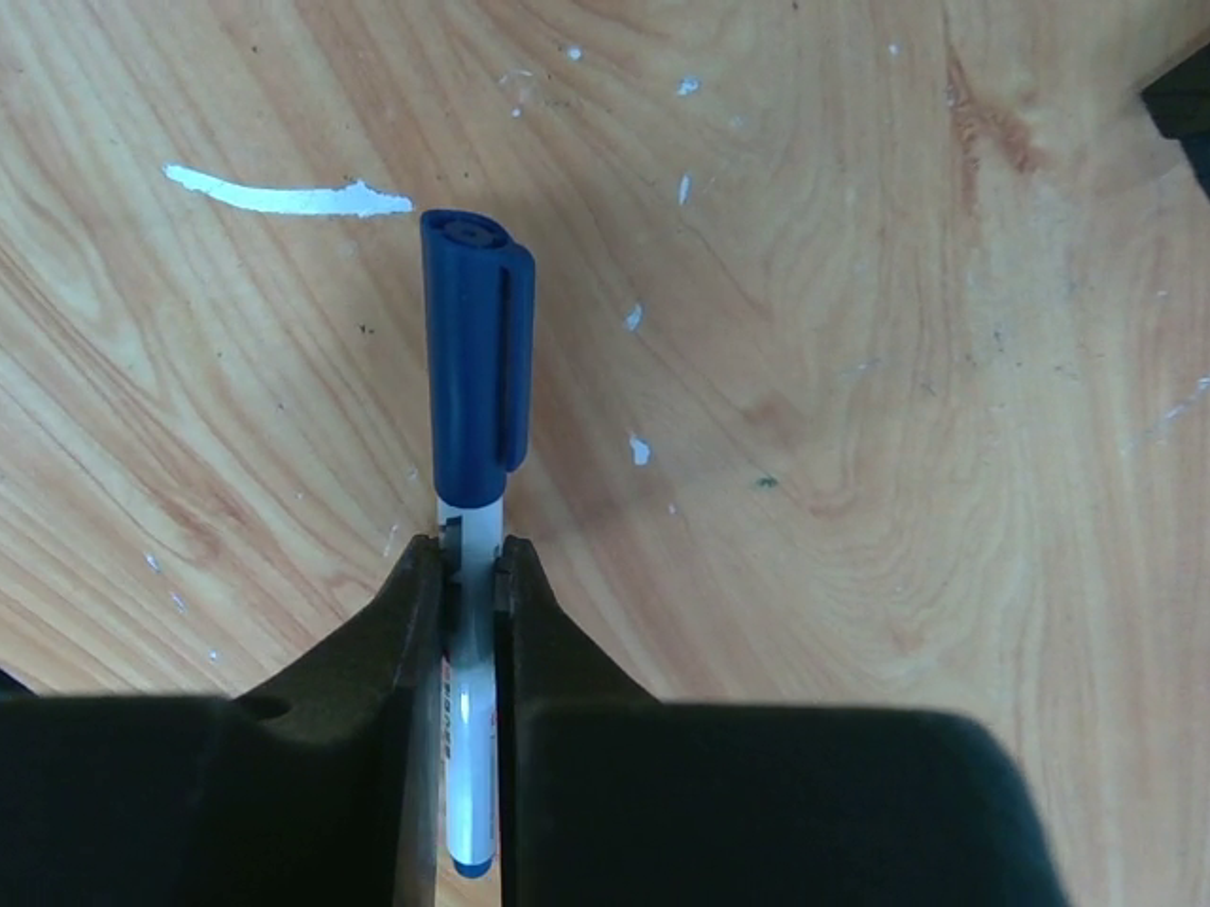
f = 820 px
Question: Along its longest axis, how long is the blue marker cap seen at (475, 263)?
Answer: The longest measurement of the blue marker cap seen at (475, 263) is around 4.1 centimetres.

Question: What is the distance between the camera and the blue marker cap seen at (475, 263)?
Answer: The estimated depth of the blue marker cap seen at (475, 263) from the camera is 9.7 centimetres.

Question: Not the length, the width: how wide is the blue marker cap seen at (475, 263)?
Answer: The span of the blue marker cap seen at (475, 263) from edge to edge is 1.3 centimetres.

